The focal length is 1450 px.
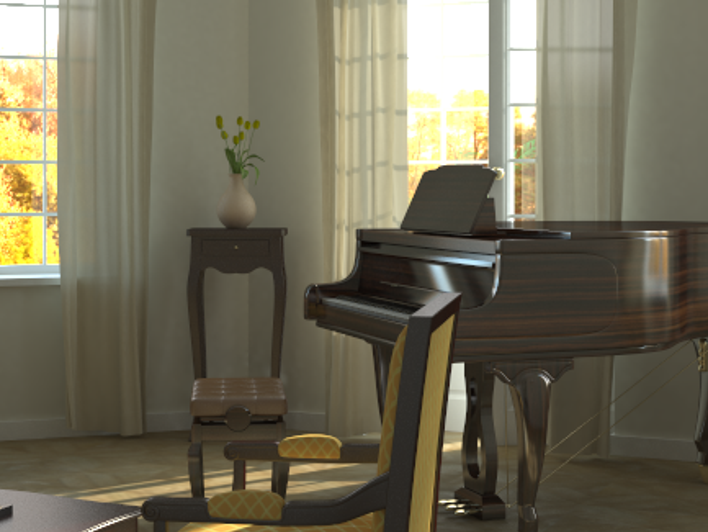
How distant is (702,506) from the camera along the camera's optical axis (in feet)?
20.2

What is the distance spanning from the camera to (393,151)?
25.1ft

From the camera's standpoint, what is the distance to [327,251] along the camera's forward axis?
307 inches

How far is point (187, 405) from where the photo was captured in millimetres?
8099

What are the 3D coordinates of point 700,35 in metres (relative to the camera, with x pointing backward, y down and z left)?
(-7.05, -1.13, -1.70)

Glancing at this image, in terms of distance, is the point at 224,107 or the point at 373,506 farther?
the point at 224,107

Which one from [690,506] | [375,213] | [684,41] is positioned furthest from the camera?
[375,213]

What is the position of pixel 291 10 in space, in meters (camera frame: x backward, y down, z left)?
(-7.99, -1.42, 0.34)

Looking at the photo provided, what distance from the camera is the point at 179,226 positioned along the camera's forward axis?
26.4ft

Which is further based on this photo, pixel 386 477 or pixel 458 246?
pixel 458 246

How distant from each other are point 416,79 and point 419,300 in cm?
246

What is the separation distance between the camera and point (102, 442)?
769cm

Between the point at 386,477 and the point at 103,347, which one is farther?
the point at 103,347

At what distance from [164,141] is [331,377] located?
5.22 feet

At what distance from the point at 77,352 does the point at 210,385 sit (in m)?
2.23

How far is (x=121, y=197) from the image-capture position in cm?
769

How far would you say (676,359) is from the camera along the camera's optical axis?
23.6ft

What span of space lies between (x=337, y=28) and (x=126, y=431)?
242 cm

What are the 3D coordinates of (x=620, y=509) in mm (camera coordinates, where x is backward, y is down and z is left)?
(-6111, 1013, -1112)

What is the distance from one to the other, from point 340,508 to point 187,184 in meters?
5.21

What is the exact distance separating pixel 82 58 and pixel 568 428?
3164 millimetres

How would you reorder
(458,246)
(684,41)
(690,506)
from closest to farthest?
(458,246), (690,506), (684,41)

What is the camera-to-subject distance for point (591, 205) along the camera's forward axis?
718cm
